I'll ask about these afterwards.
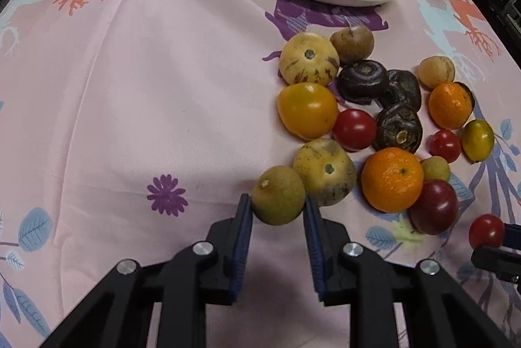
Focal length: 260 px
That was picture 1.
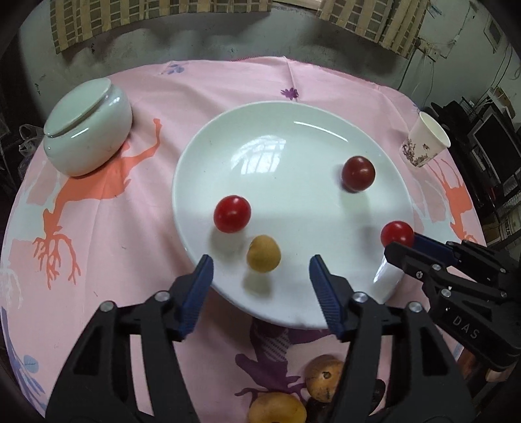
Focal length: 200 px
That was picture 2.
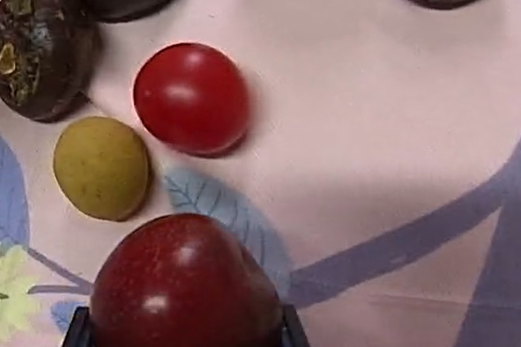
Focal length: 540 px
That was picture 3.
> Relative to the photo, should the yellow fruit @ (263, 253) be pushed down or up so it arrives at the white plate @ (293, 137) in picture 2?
up
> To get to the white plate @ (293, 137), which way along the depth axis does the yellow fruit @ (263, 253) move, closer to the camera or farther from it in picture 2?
farther
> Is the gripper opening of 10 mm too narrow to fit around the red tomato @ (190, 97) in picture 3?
yep
